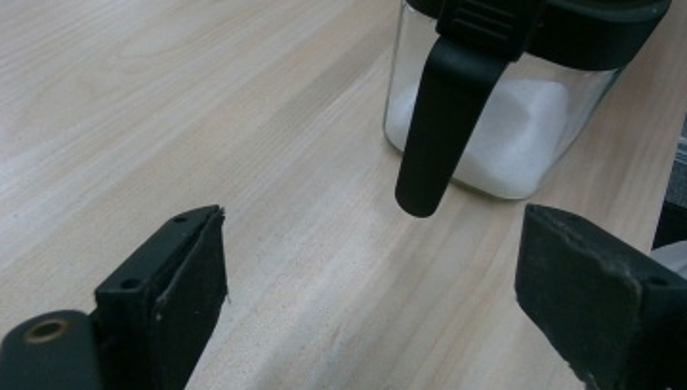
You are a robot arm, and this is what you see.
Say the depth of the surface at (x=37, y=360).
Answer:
5.5 cm.
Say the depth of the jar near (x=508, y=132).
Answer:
14.1 cm.
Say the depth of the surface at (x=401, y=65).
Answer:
14.8 cm.
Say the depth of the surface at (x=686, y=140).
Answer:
104.2 cm.
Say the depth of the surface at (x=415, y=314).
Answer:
14.2 cm.
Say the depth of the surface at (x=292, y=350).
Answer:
13.3 cm.
